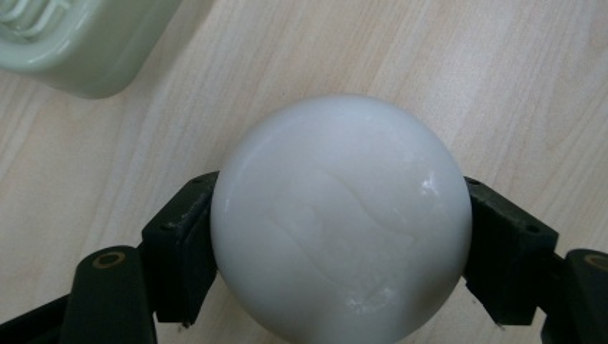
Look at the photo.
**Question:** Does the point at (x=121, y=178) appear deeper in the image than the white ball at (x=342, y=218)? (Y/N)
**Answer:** Y

